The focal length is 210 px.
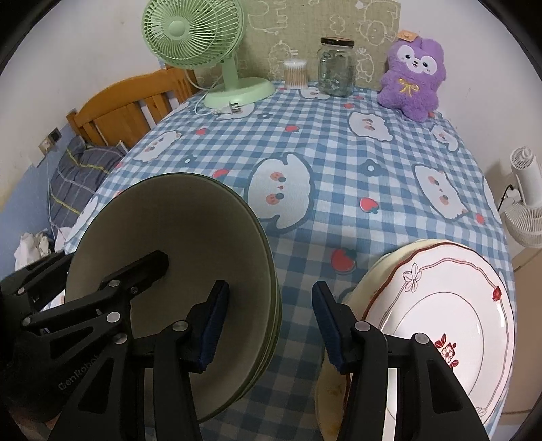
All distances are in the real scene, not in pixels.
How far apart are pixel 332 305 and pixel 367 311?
0.033m

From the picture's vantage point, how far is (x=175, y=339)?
65 millimetres

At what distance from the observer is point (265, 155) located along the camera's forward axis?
0.889 ft

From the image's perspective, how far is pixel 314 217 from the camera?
0.685 ft

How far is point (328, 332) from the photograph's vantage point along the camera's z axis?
82mm

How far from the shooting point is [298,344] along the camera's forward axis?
0.148m

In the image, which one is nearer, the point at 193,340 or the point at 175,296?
the point at 193,340

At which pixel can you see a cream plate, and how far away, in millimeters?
[379, 271], 129 millimeters

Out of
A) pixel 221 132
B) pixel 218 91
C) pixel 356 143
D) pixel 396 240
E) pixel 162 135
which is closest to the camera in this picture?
pixel 396 240

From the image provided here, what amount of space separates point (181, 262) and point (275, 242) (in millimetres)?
96

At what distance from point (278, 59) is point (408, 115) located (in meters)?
0.343

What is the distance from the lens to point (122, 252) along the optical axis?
11.4cm

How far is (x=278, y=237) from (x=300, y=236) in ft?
0.067

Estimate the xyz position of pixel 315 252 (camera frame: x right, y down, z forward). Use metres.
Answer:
(0.042, 0.018, 0.188)

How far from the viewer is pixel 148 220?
0.118m

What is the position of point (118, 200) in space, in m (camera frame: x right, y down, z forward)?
(-0.094, -0.020, 0.104)

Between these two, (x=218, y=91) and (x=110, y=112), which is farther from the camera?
(x=110, y=112)

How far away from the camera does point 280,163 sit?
258mm
